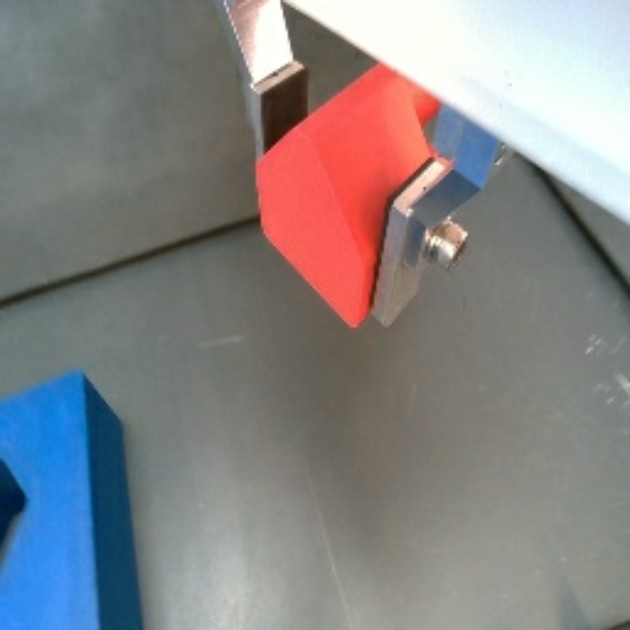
For this image, determine the depth of point (525,385). Tell me briefly.
In camera coordinates, point (525,385) has a depth of 24.3 centimetres.
If I drew a straight line from point (148,47) to point (38,291), how long would it be? Tell me briefly.
The estimated distance from point (38,291) to point (148,47) is 14.5 centimetres.
Which object, point (38,520) or point (94,360), has more distance to the camera? Tell me briefly.
Checking point (38,520) against point (94,360), the farther from the camera turns out to be point (94,360).
Is the camera more than 14 centimetres away from point (148,47)? Yes or no?
Yes
